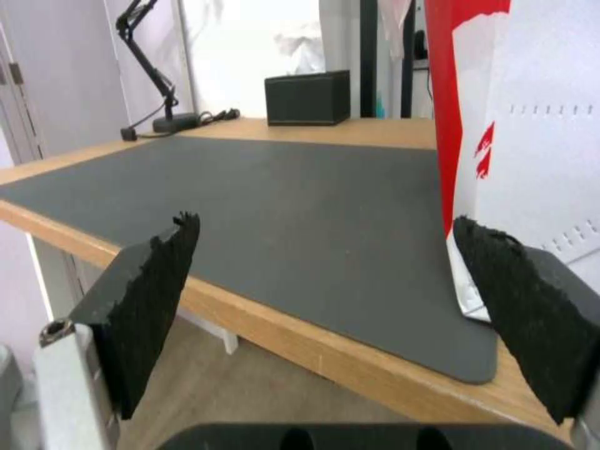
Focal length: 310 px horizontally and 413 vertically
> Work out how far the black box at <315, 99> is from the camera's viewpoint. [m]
Roughly 0.771 m.
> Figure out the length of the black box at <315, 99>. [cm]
I'd put the black box at <315, 99> at 22.6 cm.
